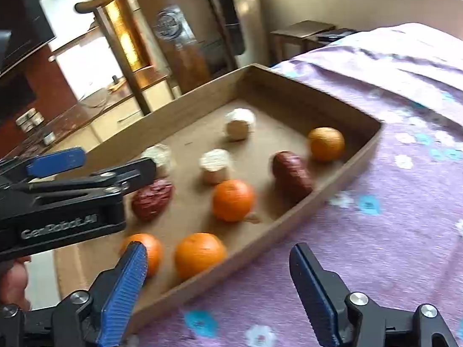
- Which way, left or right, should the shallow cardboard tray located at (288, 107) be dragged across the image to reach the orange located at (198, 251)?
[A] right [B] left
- [B] left
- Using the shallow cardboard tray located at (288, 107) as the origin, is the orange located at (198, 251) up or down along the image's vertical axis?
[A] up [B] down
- [B] down
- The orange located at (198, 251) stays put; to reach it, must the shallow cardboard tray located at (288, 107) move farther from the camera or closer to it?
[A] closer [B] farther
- [A] closer
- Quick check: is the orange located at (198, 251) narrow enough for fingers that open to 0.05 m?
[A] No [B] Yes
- [B] Yes
